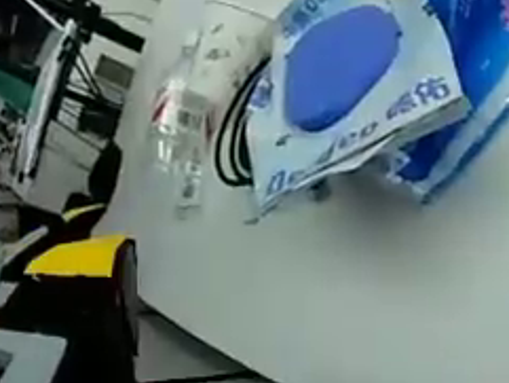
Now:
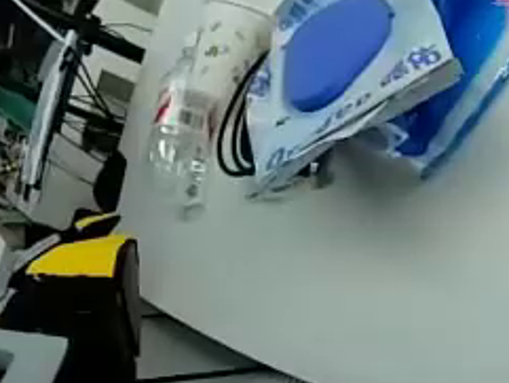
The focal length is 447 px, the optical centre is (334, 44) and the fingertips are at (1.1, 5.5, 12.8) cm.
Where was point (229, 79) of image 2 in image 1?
[228, 83]
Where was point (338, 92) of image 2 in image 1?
[342, 113]
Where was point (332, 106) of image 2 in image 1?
[335, 131]
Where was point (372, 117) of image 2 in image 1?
[377, 150]
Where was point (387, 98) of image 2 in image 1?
[393, 131]
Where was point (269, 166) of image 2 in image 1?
[269, 189]
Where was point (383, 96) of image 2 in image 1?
[389, 129]
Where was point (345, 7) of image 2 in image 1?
[350, 20]
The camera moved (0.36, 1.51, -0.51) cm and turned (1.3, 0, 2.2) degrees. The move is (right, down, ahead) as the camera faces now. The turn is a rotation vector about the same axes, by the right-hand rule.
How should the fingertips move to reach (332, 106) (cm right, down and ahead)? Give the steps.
Match in image 1: (335, 131)
Lens distortion: small
With the camera's turn undone = (335, 131) rotated by (-1.3, 0, -2.2) degrees = (339, 141)
Shift in y = 141 - 106 = 35 px
Pixels from centre = 141 - 44 = 97 px
Depth = (focal length * move down - pixels from centre * move ahead) / shift = (447 * 1.51 - 97 * (-0.51)) / 35 = (674.97 - (-49.47)) / 35 = 724.44 / 35 = 20.7 cm
Right of the camera = (x - centre x) * depth / focal length = (332 - 334) * 20.7 / 447 = -0.1 cm
Down from the camera = (y - centre y) * depth / focal length = (106 - 44) * 20.7 / 447 = 2.9 cm
From the fingertips = (right, down, depth) - fingertips = (-0.1, 2.9, 20.7) - (1.1, 5.5, 12.8) = (-1.2, -2.6, 7.9) cm
Between the fingers? no
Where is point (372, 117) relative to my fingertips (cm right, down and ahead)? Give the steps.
Match in image 1: (377, 150)
Lens distortion: small
With the camera's turn undone = (377, 150) rotated by (-1.3, 0, -2.2) degrees = (381, 159)
Shift in y = 159 - 117 = 42 px
Pixels from centre = 159 - 44 = 115 px
Depth = (focal length * move down - pixels from centre * move ahead) / shift = (447 * 1.51 - 115 * (-0.51)) / 42 = (674.97 - (-58.65)) / 42 = 733.62 / 42 = 17.5 cm
Right of the camera = (x - centre x) * depth / focal length = (372 - 334) * 17.5 / 447 = 1.5 cm
Down from the camera = (y - centre y) * depth / focal length = (117 - 44) * 17.5 / 447 = 2.9 cm
From the fingertips = (right, down, depth) - fingertips = (1.5, 2.9, 17.5) - (1.1, 5.5, 12.8) = (0.4, -2.6, 4.7) cm
Between the fingers? no
